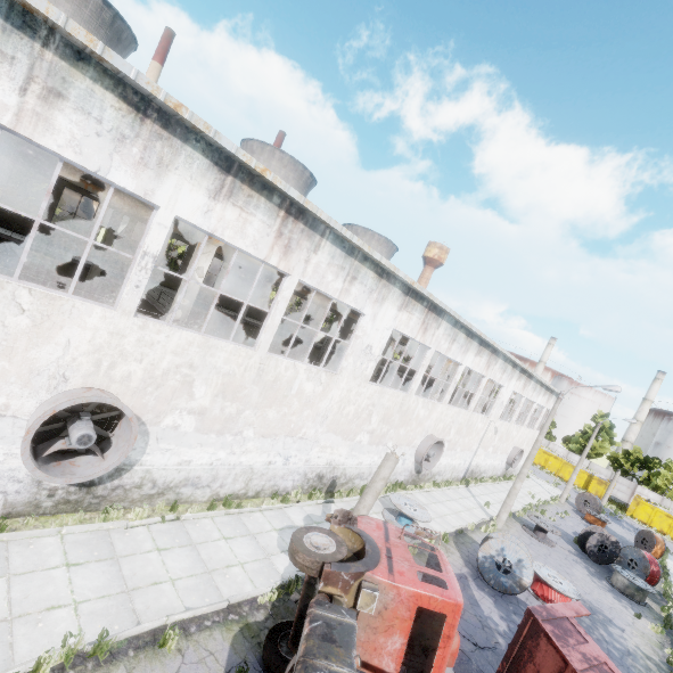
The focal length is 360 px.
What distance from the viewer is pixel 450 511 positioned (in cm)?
2078

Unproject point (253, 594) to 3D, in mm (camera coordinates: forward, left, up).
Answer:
(9142, 2111, -6575)

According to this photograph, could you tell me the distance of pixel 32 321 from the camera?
7498 millimetres

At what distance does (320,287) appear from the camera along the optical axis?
12.3 meters

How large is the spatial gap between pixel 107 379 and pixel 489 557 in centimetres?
1555

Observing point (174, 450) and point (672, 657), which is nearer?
point (174, 450)

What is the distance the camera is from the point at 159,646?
7012mm

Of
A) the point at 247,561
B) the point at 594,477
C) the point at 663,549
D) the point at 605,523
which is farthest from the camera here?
the point at 594,477

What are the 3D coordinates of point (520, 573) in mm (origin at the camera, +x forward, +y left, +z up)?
(14307, -7312, -9389)

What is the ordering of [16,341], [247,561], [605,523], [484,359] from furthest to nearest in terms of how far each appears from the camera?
[605,523], [484,359], [247,561], [16,341]

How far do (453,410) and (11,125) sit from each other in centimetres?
2242

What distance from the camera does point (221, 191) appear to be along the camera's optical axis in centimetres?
917

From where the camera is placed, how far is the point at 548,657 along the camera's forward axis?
7350mm

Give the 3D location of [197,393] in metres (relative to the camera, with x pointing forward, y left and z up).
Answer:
(10.53, 4.03, -1.66)

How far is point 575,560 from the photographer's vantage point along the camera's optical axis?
21.9 m

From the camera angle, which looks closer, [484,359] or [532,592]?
[532,592]

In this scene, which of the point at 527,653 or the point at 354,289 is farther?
the point at 354,289

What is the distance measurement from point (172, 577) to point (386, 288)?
11431 millimetres

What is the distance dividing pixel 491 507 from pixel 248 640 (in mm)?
21461

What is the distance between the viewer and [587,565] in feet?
72.1

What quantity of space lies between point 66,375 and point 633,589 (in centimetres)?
2851

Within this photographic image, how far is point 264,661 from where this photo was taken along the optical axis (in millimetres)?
7642

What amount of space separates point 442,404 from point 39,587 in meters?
18.7
